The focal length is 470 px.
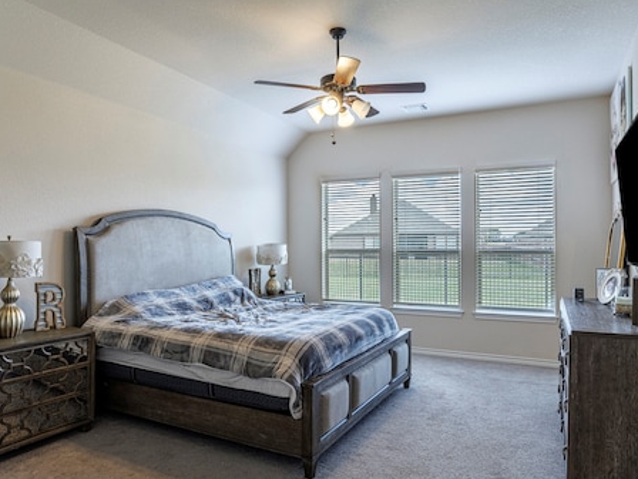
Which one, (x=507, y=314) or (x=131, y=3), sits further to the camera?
(x=507, y=314)

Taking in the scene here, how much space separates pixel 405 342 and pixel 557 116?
2950 mm

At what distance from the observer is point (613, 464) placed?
2144 millimetres

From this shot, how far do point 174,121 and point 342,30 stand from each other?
86.2 inches

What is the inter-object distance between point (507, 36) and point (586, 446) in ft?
9.04

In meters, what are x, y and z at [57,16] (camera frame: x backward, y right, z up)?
(-3.15, -1.75, 1.48)

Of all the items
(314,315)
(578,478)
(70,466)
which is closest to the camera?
(578,478)

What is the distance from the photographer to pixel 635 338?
6.98 feet

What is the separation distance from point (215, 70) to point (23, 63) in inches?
57.3

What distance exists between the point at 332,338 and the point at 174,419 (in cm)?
120

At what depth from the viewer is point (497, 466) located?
2.78 metres

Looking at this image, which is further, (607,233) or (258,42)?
(607,233)

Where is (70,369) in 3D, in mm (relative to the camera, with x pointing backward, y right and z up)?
(-3140, -1687, -884)

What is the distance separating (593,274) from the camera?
16.2 feet

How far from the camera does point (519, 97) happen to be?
4925 millimetres

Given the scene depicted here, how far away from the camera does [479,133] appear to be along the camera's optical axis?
17.8 ft

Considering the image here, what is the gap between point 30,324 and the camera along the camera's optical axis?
11.2 feet

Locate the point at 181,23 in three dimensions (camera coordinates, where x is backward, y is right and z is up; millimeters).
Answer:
(-3261, -944, 1475)

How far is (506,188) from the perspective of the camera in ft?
17.6

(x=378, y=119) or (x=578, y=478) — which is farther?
(x=378, y=119)

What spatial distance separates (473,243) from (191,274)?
3166 millimetres

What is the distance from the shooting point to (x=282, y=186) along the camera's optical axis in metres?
6.48

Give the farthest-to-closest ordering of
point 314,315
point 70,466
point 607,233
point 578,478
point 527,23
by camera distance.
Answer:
1. point 607,233
2. point 314,315
3. point 527,23
4. point 70,466
5. point 578,478
